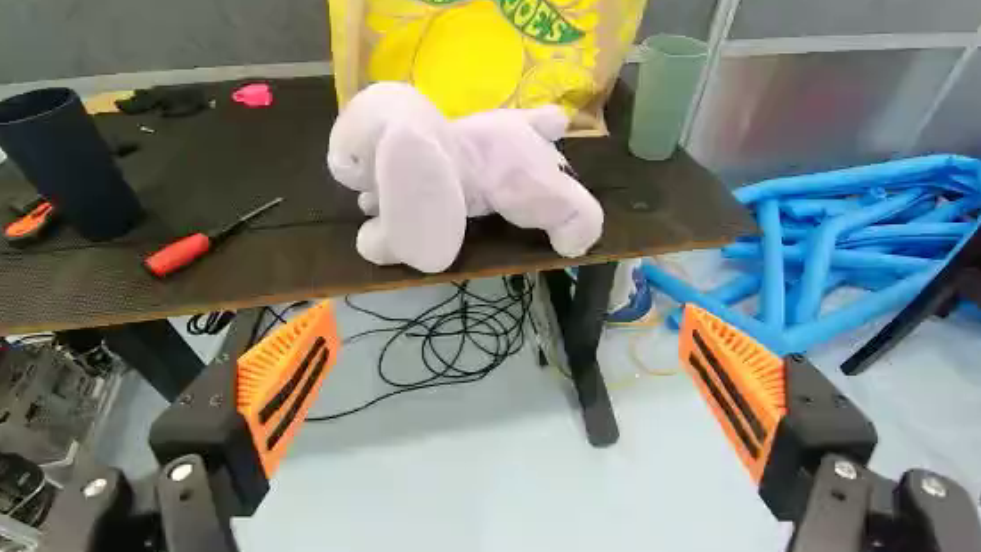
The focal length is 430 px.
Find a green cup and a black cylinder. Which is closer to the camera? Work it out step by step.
Green cup: pixel (666, 95), depth ≈ 60.0 cm
Black cylinder: pixel (63, 161), depth ≈ 45.8 cm
Compare the depths: 45.8 < 60.0
Answer: black cylinder
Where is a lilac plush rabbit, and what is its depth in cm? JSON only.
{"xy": [458, 182], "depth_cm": 43.4}
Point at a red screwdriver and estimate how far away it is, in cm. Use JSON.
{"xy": [191, 250], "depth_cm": 49.6}
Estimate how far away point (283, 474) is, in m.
0.906
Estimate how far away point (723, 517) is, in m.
0.858
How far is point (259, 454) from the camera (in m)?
0.121
